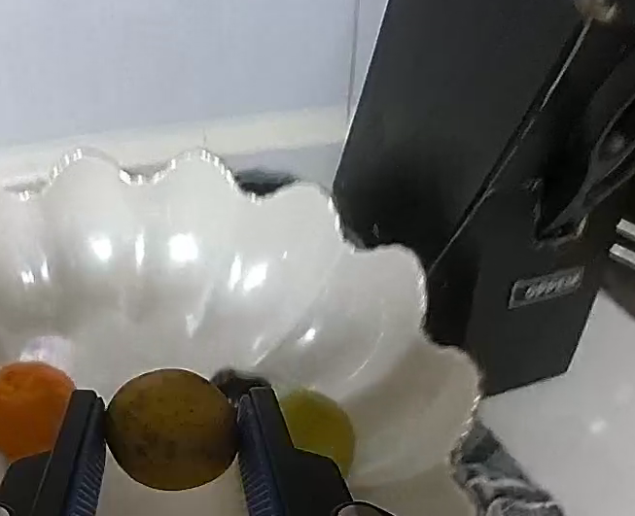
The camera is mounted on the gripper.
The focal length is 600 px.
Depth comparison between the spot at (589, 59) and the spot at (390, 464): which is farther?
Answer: spot at (390, 464)
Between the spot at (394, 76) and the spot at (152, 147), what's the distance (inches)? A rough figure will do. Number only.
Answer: 6
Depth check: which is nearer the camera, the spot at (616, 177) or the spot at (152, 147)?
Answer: spot at (616, 177)
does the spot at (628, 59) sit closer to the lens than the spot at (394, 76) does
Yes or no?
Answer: Yes.
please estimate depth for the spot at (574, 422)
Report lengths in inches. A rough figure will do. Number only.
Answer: 11
